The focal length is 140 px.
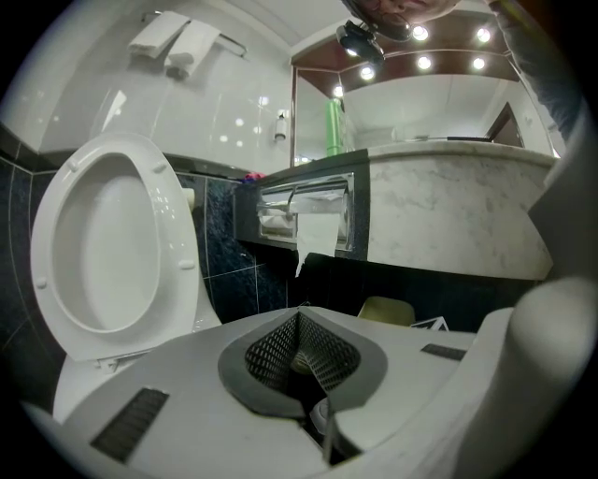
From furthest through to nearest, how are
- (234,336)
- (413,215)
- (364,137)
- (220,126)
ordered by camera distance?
1. (364,137)
2. (220,126)
3. (413,215)
4. (234,336)

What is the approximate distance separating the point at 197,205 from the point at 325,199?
17.99 inches

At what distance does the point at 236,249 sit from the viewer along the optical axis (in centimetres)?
59.8

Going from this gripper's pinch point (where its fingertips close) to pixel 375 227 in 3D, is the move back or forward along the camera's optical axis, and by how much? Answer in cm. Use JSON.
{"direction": "forward", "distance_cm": 13.4}

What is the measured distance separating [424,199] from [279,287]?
796mm

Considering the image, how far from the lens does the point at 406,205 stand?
0.672 feet

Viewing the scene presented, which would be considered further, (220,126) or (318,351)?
(220,126)

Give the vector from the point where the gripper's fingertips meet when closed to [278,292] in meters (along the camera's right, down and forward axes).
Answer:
(-0.103, 0.291, 0.701)

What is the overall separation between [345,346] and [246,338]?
0.172ft

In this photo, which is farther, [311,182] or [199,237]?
[199,237]

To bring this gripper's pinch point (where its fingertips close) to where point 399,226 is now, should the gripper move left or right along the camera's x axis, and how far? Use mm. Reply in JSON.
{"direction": "right", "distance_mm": 177}

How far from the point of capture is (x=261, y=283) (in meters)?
0.709

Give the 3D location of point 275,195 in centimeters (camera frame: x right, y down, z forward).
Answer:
(-5.7, -11.8, 40.4)

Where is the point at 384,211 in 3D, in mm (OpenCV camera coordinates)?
(164, -43, 231)

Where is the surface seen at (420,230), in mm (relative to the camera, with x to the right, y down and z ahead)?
(214, -8, 192)

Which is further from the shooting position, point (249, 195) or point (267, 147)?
point (267, 147)

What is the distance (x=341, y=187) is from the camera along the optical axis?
0.280 metres

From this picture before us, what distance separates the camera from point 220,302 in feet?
1.777

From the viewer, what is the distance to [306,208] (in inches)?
12.16

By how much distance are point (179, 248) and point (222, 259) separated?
0.347 meters

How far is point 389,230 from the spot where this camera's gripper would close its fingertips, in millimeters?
210

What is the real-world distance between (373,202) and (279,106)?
35.06 inches

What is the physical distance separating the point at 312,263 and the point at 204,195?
808 mm

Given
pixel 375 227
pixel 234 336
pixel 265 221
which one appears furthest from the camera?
pixel 265 221

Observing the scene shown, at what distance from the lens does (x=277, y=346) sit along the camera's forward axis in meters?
0.076

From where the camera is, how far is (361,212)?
25.9 centimetres

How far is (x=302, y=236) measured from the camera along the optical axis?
12.34 inches
